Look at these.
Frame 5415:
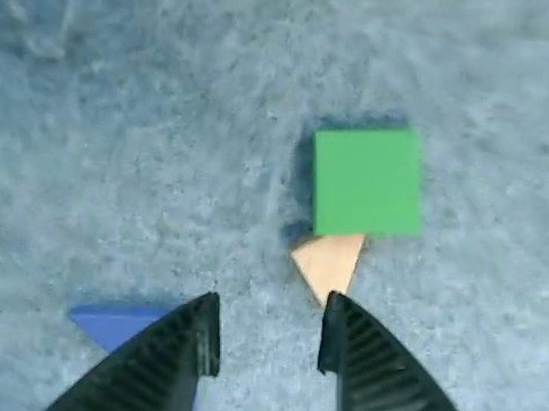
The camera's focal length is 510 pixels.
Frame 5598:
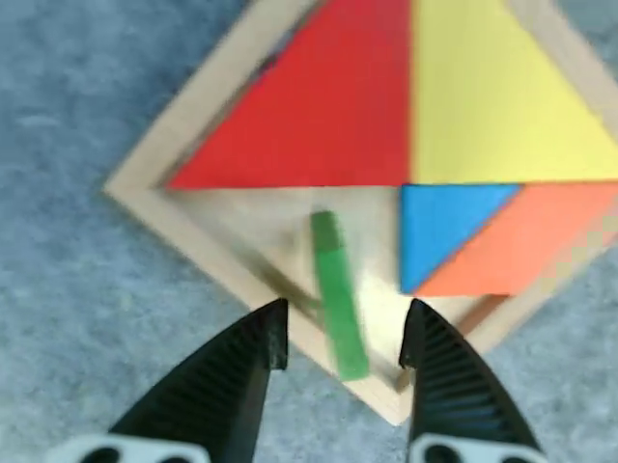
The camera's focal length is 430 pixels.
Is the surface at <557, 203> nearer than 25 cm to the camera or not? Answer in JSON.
{"estimate": true}
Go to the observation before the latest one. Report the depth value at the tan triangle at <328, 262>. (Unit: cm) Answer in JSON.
{"estimate_cm": 18.3}
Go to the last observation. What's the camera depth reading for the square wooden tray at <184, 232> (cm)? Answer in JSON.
{"estimate_cm": 12.7}
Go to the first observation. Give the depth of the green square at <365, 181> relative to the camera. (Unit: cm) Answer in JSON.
{"estimate_cm": 17.1}
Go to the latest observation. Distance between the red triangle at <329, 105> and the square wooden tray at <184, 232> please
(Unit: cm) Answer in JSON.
{"estimate_cm": 5.5}
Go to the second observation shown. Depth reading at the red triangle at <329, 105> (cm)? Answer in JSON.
{"estimate_cm": 11.6}
